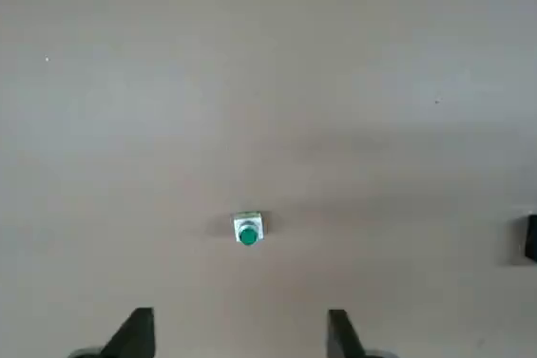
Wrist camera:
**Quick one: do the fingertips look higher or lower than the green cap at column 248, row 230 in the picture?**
lower

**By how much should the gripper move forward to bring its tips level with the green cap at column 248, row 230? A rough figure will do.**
13 in

